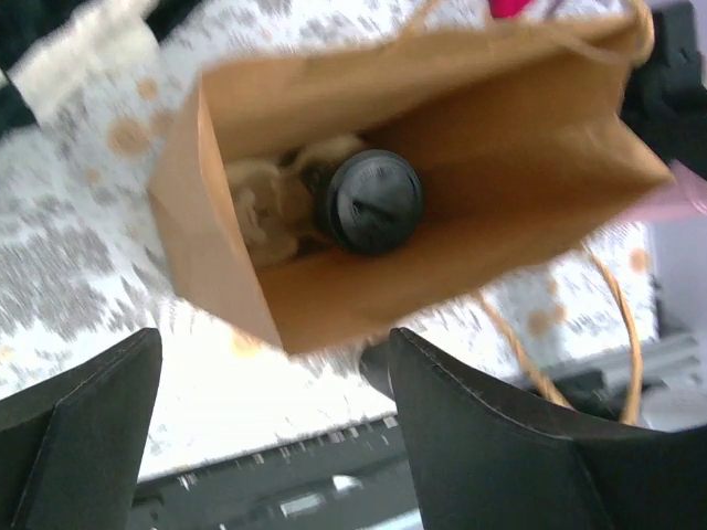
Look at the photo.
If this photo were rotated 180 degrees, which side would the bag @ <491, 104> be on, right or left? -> left
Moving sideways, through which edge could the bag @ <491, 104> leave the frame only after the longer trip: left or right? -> left
